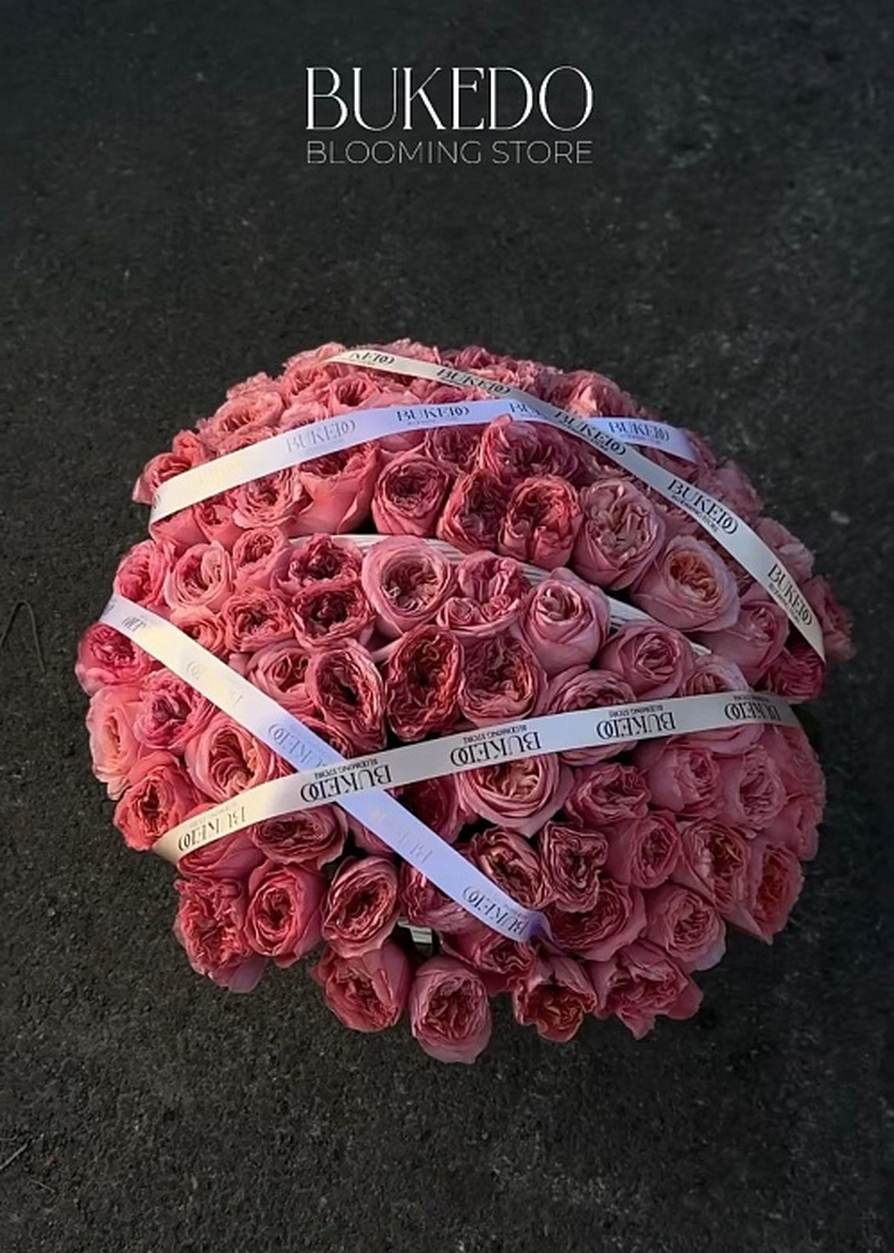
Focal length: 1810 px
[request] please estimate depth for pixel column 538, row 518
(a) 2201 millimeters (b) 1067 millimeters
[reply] b
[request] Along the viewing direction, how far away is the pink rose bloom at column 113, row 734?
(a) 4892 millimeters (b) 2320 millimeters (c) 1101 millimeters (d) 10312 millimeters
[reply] c
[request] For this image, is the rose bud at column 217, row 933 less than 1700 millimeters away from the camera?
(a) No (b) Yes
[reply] b
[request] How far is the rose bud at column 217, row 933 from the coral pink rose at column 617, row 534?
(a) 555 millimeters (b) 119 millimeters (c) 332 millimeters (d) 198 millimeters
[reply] c
